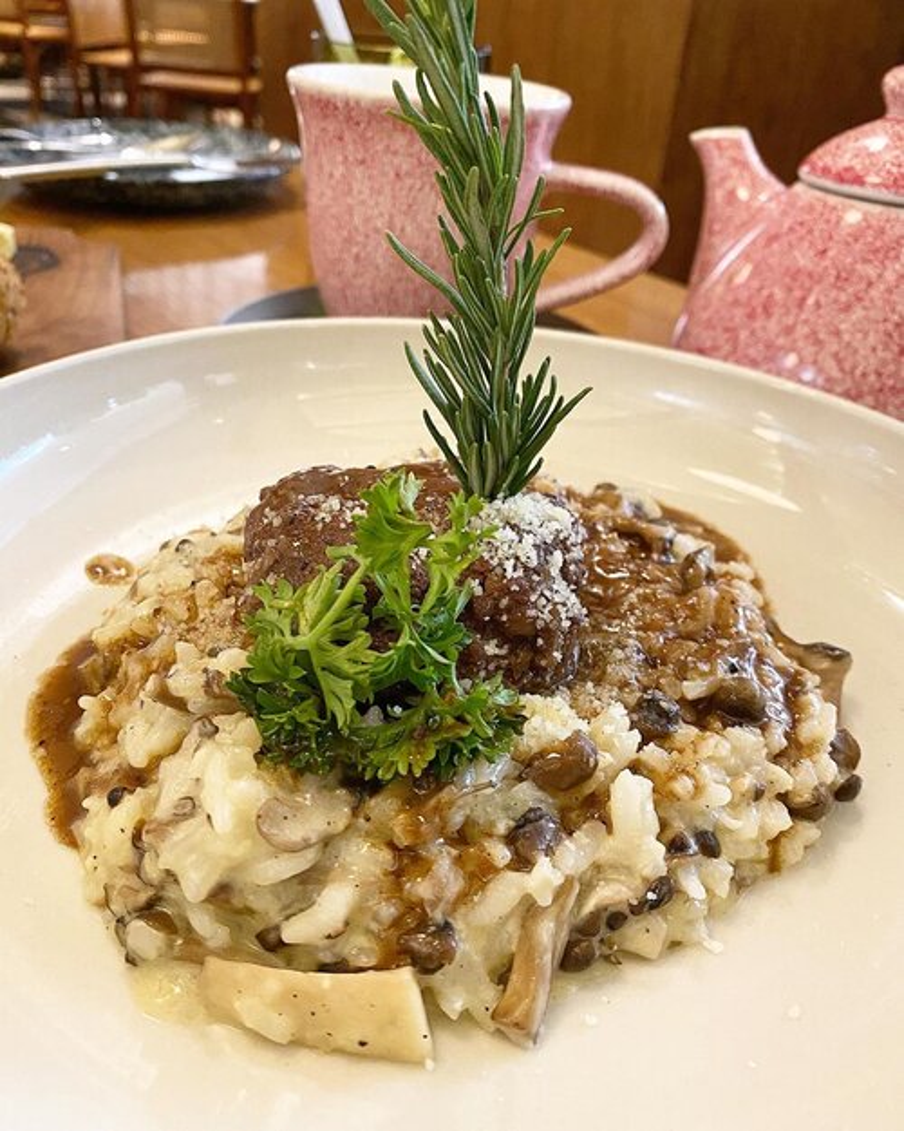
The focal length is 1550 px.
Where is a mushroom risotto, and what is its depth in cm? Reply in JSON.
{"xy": [451, 797], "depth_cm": 30.8}
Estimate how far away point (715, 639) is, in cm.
35.6
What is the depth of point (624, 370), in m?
0.457
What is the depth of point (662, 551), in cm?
38.9
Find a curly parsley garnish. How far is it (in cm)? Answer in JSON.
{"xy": [373, 683], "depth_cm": 30.0}
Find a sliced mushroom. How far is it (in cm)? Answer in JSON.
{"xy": [324, 1008], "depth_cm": 28.4}
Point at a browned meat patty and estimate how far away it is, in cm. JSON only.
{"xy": [501, 579], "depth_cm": 32.7}
